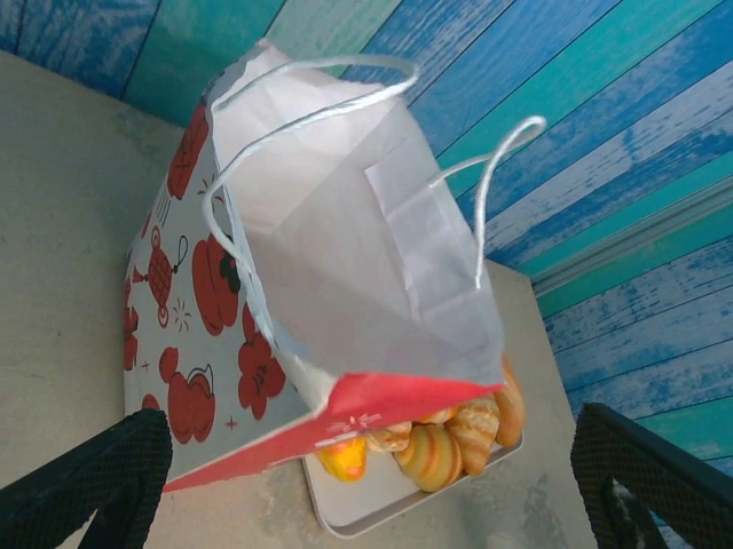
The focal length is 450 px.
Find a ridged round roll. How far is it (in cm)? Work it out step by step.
Pixel: (428, 460)
Endpoints: (410, 437), (453, 481)
Apparent span = √((453 - 410)² + (481 - 437)²) = 62 px
Physical span ≈ 6.6 cm
Depth = focal length × physical span / apparent span = 450 × 6.6 / 62 = 47.9 cm
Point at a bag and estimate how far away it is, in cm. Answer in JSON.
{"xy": [312, 308], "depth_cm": 39.2}
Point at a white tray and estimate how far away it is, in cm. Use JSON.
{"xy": [349, 509], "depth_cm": 43.3}
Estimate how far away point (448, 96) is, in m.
0.555
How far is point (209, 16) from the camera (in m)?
0.437
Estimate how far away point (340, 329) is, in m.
0.367
